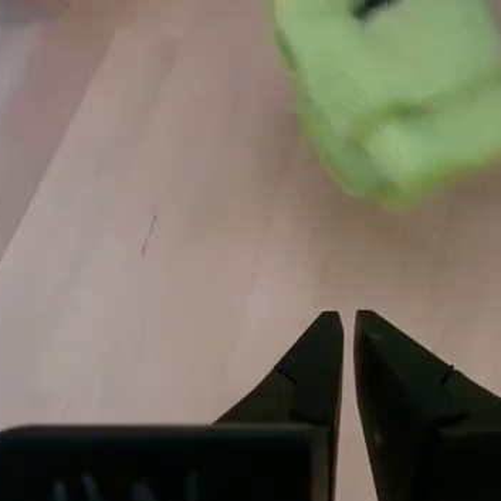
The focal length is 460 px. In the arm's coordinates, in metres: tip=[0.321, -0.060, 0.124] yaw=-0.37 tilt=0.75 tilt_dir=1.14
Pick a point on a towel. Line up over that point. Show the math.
Towel: at (402, 92)
Where the gripper would land: (305, 401)
Offset right in the image ≈ 0.027 m
Offset up in the image ≈ 0.092 m
Image right, in the arm's axes = (cos(yaw), sin(yaw)) = (cos(-0.37), sin(-0.37)) = (0.932, -0.362)
Image up, in the arm's axes = (-sin(yaw), cos(yaw)) = (0.362, 0.932)
Move = offset right × image right + offset up × image up = 0.027 × (0.932, -0.362) + 0.092 × (0.362, 0.932) = (0.058, 0.076) m
New position = tip + move = (0.321, -0.060) + (0.058, 0.076) = (0.379, 0.016) m
Length of the move = √(0.058² + 0.076²) = 0.096 m
Already lined up (within 0.02 m)? 0.096 ≥ 0.02, so no
